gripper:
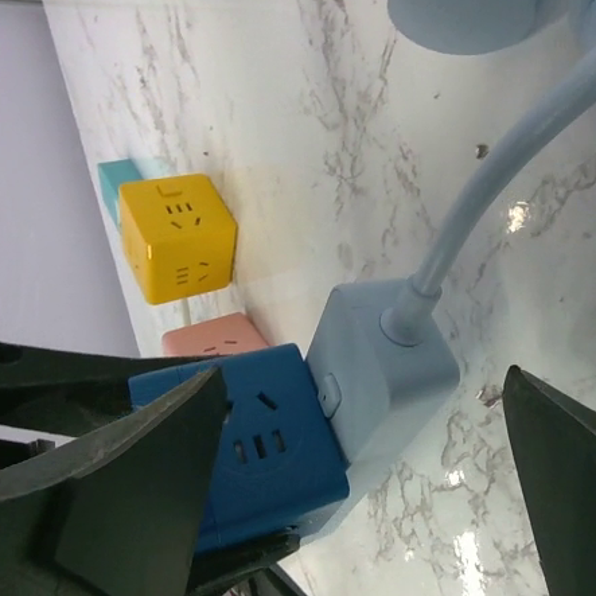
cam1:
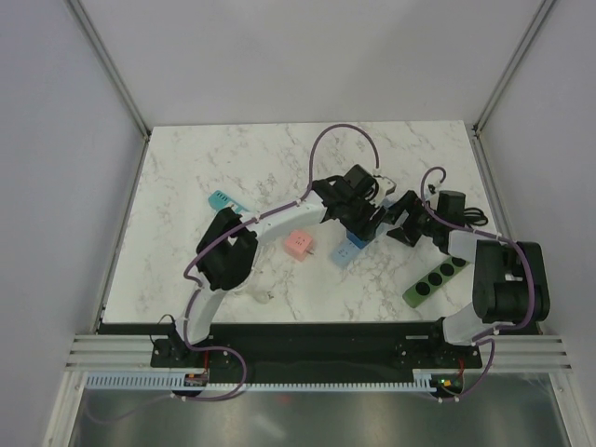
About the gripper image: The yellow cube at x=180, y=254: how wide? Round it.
8 cm
